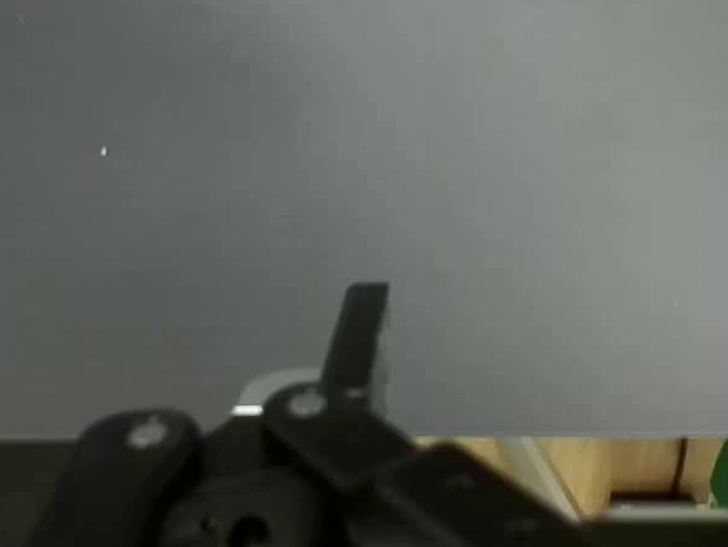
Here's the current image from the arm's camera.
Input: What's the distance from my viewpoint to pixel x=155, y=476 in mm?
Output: 104 millimeters.
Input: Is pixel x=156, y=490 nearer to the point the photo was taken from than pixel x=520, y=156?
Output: Yes.
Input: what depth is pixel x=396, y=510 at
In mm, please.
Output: 90 millimeters.
